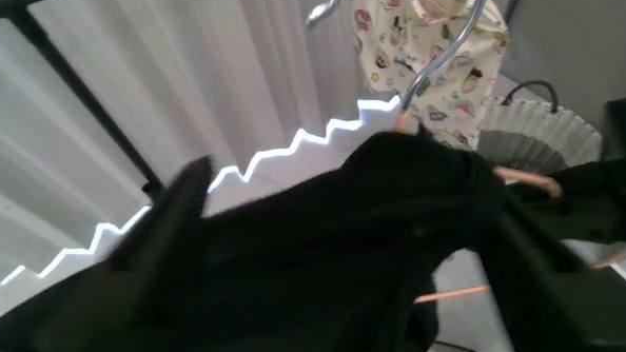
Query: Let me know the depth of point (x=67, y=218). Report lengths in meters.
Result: Somewhere near 1.300 m.
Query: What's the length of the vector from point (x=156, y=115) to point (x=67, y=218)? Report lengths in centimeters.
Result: I get 56.7 cm.
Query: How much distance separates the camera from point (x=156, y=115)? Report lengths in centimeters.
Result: 119.2 cm or so.
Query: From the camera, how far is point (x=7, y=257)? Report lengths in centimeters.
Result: The depth is 129.6 cm.
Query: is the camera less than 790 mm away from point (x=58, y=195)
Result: no
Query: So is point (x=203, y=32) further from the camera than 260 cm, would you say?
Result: no
